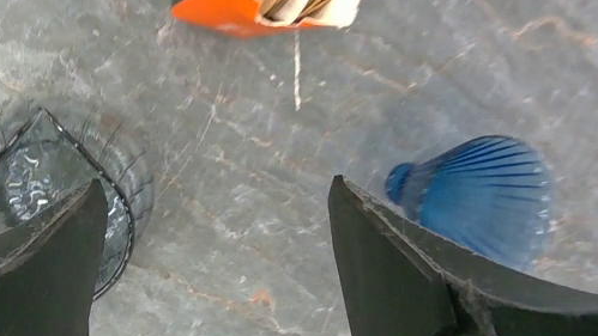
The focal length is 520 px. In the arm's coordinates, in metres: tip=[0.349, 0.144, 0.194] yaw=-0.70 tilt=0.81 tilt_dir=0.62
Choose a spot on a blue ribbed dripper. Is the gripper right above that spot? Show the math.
Blue ribbed dripper: at (473, 194)
Where the gripper would land: (148, 128)
Offset right in the image: about 0.203 m
Offset up in the image: about -0.042 m
Image right, in the arm's axes = (cos(yaw), sin(yaw)) = (cos(-0.70), sin(-0.70)) = (0.765, -0.644)
Image up, in the arm's axes = (-sin(yaw), cos(yaw)) = (0.644, 0.765)
Move = offset right * image right + offset up * image up = 0.203 * (0.765, -0.644) + (-0.042) * (0.644, 0.765) = (0.128, -0.163) m
New position = tip + move = (0.349, 0.144) + (0.128, -0.163) = (0.477, -0.019) m
Length of the move = sqrt(0.128^2 + (-0.163)^2) = 0.207 m
Lined up (within 0.02 m)? 0.207 >= 0.02, so no
